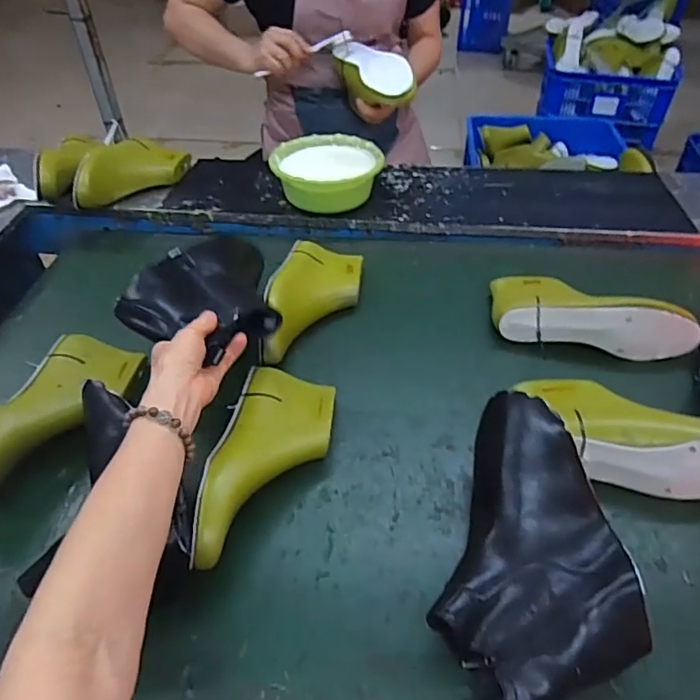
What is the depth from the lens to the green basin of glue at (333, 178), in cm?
97.4
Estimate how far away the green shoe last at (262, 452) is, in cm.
58.8
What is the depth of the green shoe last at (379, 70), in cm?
95.7
